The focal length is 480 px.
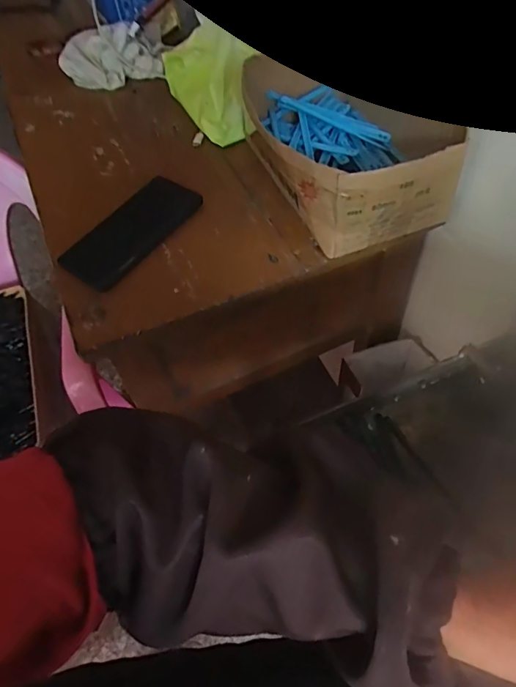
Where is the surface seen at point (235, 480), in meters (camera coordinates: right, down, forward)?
(-0.011, 0.067, 0.234)

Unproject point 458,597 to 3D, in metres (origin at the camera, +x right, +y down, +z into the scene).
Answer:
(0.087, 0.110, 0.208)

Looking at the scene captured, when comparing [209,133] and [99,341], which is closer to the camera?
[99,341]

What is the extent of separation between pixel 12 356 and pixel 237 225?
14.90 inches

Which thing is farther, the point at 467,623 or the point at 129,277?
the point at 129,277

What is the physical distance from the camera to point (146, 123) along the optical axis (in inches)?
25.59

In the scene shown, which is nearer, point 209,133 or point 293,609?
point 293,609

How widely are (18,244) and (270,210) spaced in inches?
15.77

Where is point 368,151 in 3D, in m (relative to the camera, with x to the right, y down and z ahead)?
(0.129, -0.225, 0.564)

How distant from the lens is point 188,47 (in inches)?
24.66

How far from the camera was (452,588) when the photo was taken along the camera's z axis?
20.8 cm

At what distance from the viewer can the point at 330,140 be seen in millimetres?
564

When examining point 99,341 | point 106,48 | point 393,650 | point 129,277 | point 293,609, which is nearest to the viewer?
point 393,650

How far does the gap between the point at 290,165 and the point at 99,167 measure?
0.275 metres

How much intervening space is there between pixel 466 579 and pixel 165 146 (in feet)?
1.945

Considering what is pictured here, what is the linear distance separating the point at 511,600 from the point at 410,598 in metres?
0.044

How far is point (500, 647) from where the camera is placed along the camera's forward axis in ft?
0.640

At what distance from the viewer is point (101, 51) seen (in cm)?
68.5

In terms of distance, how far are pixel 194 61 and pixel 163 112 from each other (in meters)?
0.077

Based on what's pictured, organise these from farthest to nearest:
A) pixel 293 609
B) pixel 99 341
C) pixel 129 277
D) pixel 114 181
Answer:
pixel 114 181, pixel 129 277, pixel 99 341, pixel 293 609

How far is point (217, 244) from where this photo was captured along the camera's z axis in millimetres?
524

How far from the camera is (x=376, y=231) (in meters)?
0.485

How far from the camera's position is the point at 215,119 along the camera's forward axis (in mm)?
579
